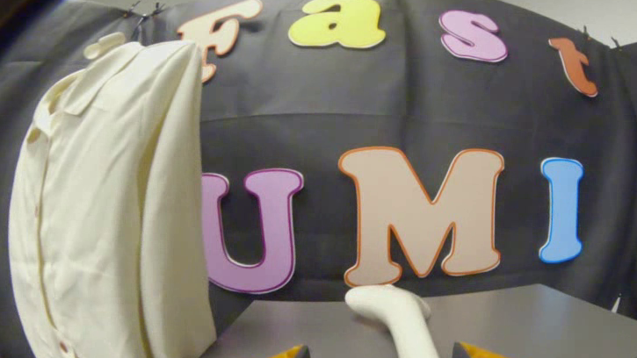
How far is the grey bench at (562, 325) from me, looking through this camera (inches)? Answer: 8.1
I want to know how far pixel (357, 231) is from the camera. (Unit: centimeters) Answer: 55.9
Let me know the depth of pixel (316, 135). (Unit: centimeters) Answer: 58.9
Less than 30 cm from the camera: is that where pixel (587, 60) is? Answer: No
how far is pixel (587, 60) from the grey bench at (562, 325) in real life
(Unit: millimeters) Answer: 972
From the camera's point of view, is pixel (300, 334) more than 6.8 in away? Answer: Yes
